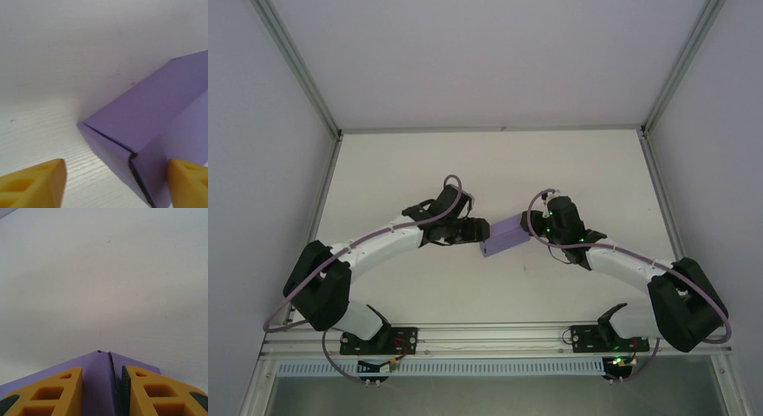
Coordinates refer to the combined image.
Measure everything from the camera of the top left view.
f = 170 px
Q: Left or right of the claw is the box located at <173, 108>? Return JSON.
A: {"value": "right"}
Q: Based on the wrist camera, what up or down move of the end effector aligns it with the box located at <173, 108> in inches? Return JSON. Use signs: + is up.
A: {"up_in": 1.0}
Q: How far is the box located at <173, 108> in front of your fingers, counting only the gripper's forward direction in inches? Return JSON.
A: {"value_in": 0.9}
